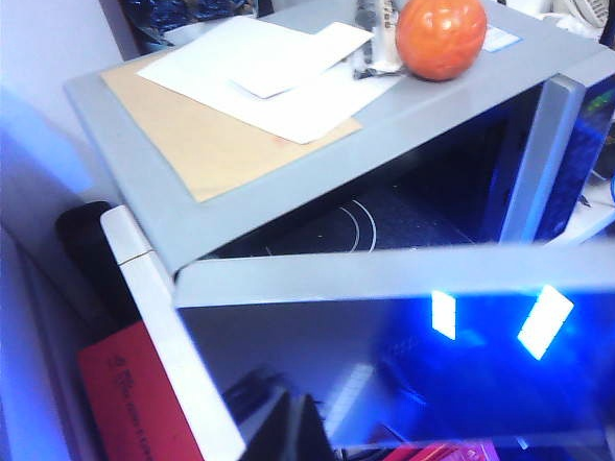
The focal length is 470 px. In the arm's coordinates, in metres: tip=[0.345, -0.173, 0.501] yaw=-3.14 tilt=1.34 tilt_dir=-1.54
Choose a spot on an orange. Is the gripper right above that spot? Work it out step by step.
Orange: at (442, 32)
Spot straight below the gripper: below the image
Error right in the image ≈ 0.080 m
Error up in the image ≈ 0.348 m
Image right, in the arm's axes = (cos(yaw), sin(yaw)) = (cos(-3.14), sin(-3.14)) = (-1.000, -0.002)
Image up, in the arm's axes = (-sin(yaw), cos(yaw)) = (0.002, -1.000)
Move = error right × image right + error up × image up = 0.080 × (-1.000, -0.002) + 0.348 × (0.002, -1.000) = (-0.079, -0.348) m
New position = tip + move = (0.345, -0.173) + (-0.079, -0.348) = (0.266, -0.521) m
Distance to move = √((-0.079)² + (-0.348)²) = 0.357 m
Lined up (within 0.02 m)? 0.357 ≥ 0.02, so no
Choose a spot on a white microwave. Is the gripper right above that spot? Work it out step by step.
White microwave: at (125, 168)
Spot straight below the gripper: below the image
Error right in the image ≈ -0.171 m
Error up in the image ≈ 0.243 m
Image right, in the arm's axes = (cos(yaw), sin(yaw)) = (cos(-3.14), sin(-3.14)) = (-1.000, -0.002)
Image up, in the arm's axes = (-sin(yaw), cos(yaw)) = (0.002, -1.000)
Move = error right × image right + error up × image up = -0.171 × (-1.000, -0.002) + 0.243 × (0.002, -1.000) = (0.171, -0.243) m
New position = tip + move = (0.345, -0.173) + (0.171, -0.243) = (0.516, -0.416) m
Distance to move = √(0.171² + (-0.243)²) = 0.297 m
Lined up (within 0.02 m)? 0.297 ≥ 0.02, so no
